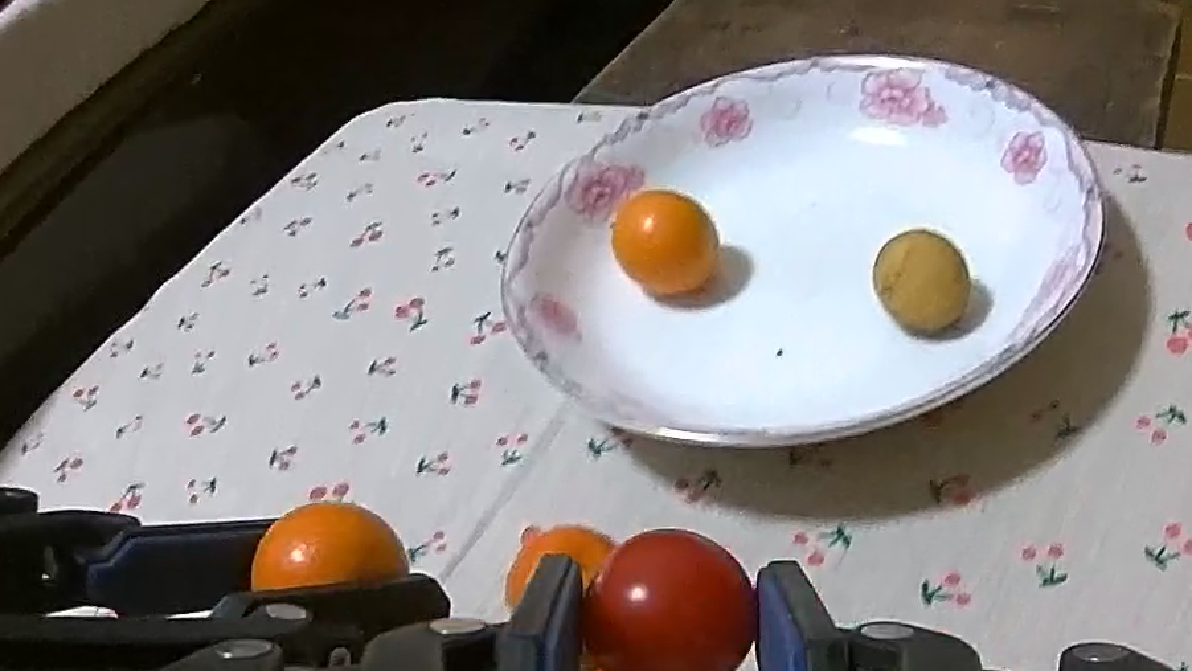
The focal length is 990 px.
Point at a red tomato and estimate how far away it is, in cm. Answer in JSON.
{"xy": [668, 610], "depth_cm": 13.6}
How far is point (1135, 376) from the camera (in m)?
0.26
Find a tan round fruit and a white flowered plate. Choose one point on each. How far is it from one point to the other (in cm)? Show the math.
Tan round fruit: at (920, 281), depth ≈ 27.0 cm
White flowered plate: at (787, 388), depth ≈ 28.1 cm
Difference across the image ≈ 4.7 cm
Depth difference = 28.1 - 27.0 = 1.1 cm
Straight-line distance = √(difference across the image² + depth difference²) = √(4.7² + 1.1²) = 4.8 cm
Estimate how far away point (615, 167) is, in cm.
35.3
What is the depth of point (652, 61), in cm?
49.2
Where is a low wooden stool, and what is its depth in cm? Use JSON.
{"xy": [920, 29], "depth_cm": 45.0}
